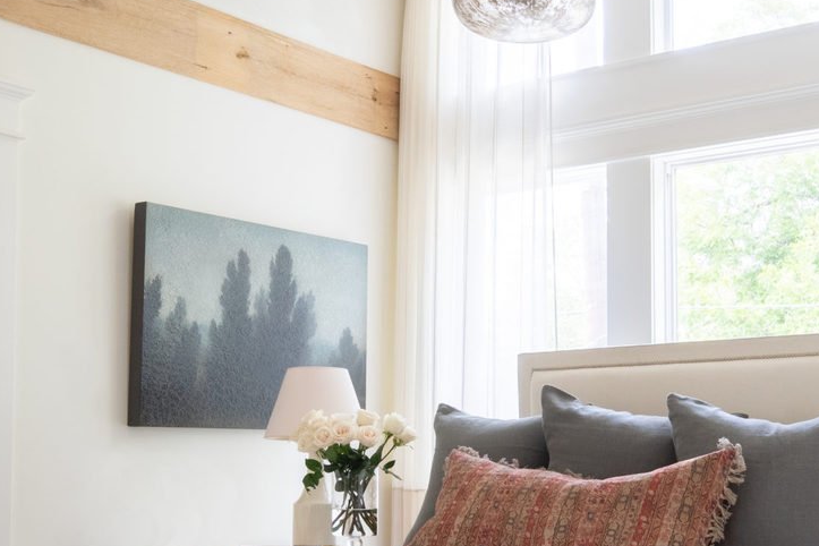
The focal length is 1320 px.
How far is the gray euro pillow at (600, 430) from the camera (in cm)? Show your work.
Opposite edges: (542, 424), (675, 460)
Real size ~ 34.7 cm
Apparent size = sqrt((675 - 542)**2 + (460 - 424)**2) = 138 px
Distance = focal length * real size / apparent size = 1320 * 34.7 / 138 = 331.9 cm
